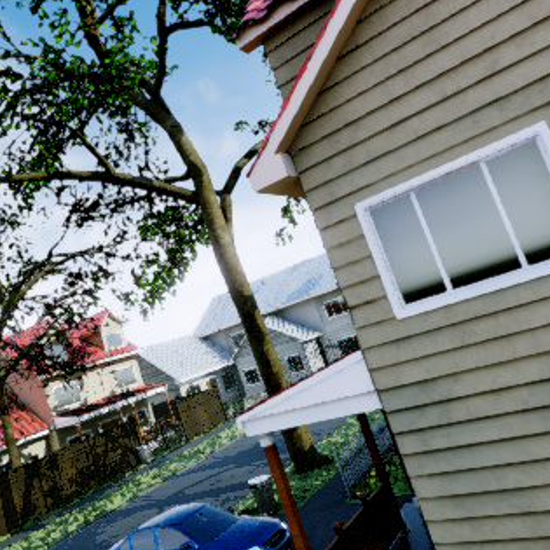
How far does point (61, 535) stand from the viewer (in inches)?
773

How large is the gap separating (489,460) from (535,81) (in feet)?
12.6

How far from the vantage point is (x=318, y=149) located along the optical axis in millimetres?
6829

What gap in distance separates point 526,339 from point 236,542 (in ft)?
24.8

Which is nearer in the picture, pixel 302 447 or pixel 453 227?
pixel 453 227

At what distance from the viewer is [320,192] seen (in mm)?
6860

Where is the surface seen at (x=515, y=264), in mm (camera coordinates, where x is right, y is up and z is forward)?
(2361, 108, 6034)

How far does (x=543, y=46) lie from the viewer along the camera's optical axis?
5.74 m

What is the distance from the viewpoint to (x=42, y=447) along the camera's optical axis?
3009cm

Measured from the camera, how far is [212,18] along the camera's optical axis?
62.2ft

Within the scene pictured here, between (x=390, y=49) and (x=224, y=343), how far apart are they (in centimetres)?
4329

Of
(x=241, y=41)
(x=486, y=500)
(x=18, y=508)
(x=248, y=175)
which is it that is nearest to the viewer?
(x=486, y=500)

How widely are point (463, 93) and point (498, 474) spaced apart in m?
3.95

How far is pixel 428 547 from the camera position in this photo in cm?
943

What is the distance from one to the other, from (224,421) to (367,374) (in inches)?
1244

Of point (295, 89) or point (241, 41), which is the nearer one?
point (295, 89)

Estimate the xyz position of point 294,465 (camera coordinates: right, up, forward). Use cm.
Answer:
(50, -620, 1850)

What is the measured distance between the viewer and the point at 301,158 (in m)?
6.94

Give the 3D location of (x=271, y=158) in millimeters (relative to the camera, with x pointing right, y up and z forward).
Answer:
(-86, 1416, 6805)

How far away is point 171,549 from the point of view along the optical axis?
11.9m

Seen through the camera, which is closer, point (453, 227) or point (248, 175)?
point (453, 227)

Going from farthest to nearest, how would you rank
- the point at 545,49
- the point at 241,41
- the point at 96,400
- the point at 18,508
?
the point at 96,400
the point at 18,508
the point at 241,41
the point at 545,49

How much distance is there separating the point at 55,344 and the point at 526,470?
100 ft
